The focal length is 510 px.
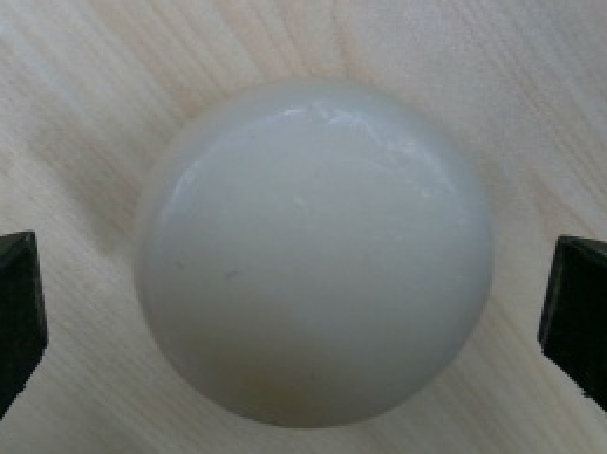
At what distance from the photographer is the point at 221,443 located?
0.138 metres

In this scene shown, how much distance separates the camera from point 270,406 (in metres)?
0.103

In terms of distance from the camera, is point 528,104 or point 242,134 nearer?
point 242,134

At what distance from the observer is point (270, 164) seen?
7.9 centimetres

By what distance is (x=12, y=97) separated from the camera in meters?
0.106

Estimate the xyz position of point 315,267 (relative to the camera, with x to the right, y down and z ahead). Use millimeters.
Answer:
(2, 7, 90)

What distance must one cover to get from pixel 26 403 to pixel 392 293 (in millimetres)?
100

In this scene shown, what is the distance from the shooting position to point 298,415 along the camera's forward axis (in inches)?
4.13

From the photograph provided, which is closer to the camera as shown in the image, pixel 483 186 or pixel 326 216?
pixel 326 216

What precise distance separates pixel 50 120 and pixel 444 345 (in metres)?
0.096

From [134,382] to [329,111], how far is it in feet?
0.295

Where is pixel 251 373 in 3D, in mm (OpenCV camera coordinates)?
(-10, 29, 100)

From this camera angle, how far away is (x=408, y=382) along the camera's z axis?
0.331 feet

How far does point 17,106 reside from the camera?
107mm

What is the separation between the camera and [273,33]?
0.111m

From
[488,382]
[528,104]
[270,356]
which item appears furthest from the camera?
[488,382]

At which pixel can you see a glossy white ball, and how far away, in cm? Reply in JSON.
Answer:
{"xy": [315, 251], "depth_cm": 8.4}
